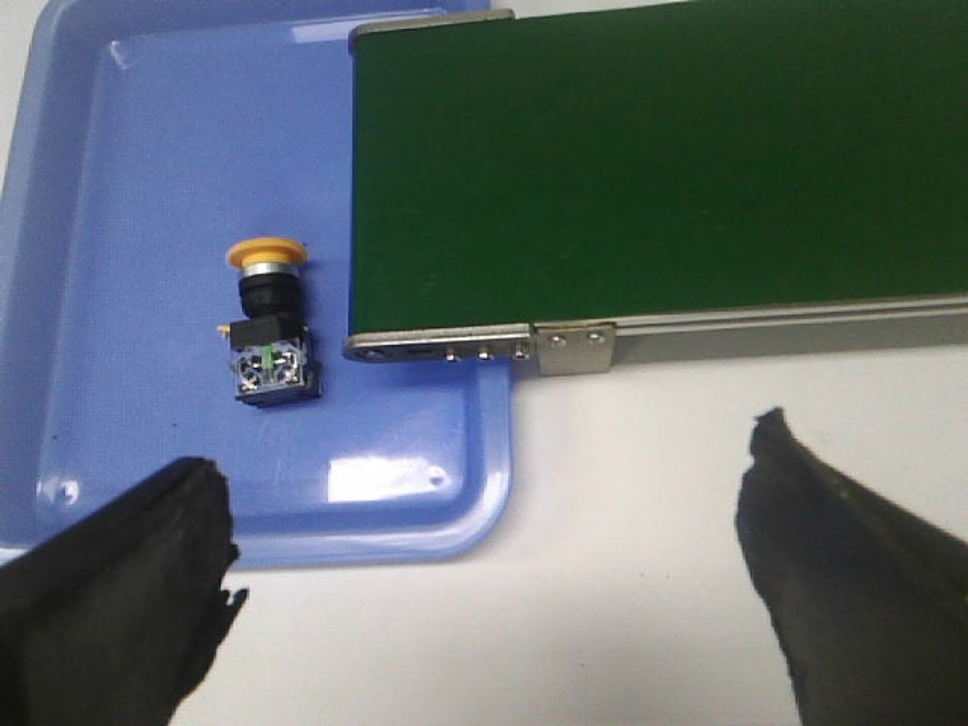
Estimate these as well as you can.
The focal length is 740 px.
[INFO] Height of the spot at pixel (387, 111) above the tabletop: 2.7 in.
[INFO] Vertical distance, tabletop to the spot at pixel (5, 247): 1.3 in.
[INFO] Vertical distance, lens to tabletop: 14.1 in.
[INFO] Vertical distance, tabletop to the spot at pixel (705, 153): 2.8 in.
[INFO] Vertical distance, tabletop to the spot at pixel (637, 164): 2.8 in.
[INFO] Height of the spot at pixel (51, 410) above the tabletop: 0.0 in.
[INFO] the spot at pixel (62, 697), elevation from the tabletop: 11.2 in.
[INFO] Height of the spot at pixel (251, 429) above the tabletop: 0.0 in.
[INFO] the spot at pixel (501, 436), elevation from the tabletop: 1.0 in.
